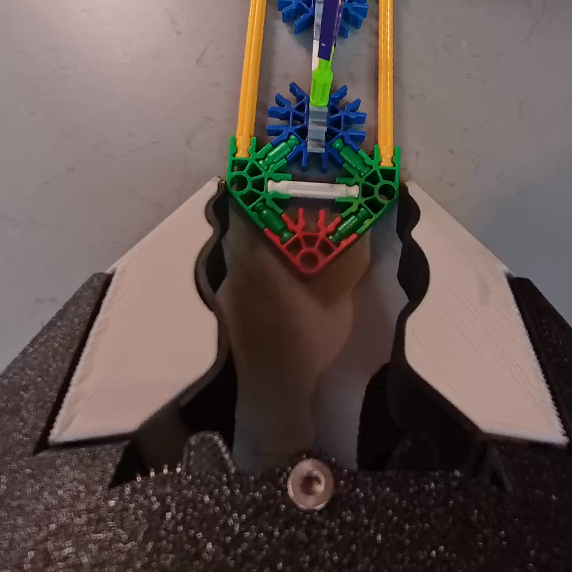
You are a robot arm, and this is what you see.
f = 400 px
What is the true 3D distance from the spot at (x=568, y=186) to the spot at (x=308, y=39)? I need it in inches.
4.7in
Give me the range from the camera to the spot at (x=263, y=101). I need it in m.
0.155m
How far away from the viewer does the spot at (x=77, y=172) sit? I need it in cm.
15.6cm
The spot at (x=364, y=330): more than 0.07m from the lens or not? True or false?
true
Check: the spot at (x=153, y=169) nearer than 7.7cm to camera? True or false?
false
